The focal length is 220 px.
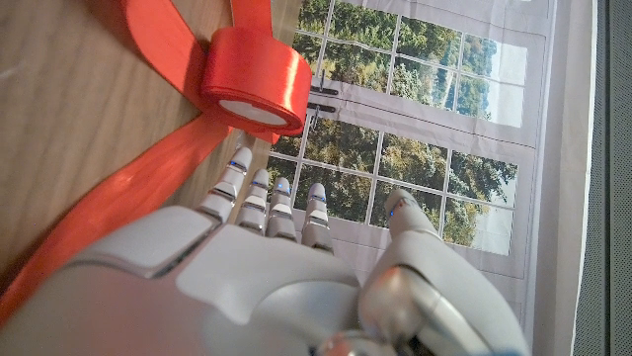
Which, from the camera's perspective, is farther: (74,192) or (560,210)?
(560,210)

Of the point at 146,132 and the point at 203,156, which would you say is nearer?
the point at 146,132

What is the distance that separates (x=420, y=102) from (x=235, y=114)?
22.09 inches

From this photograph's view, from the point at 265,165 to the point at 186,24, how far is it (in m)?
0.389

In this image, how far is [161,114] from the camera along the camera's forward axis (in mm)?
137

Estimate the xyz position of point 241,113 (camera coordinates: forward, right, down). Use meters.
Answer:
(0.194, -0.069, -0.059)

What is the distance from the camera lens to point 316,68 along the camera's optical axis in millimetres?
596

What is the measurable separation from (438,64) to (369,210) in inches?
17.19

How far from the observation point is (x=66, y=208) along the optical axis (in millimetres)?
90

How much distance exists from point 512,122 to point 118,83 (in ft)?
2.745

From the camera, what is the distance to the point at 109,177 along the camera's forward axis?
107 millimetres

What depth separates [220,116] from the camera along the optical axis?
20.3cm

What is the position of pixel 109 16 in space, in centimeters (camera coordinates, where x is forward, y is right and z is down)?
(9.3, -8.9, -6.6)

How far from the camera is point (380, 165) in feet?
1.892

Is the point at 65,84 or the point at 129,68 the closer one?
the point at 65,84

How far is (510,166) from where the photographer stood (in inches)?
24.06

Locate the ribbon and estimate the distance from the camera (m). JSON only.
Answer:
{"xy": [255, 85], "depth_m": 0.153}

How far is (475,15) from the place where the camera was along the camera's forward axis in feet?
2.146
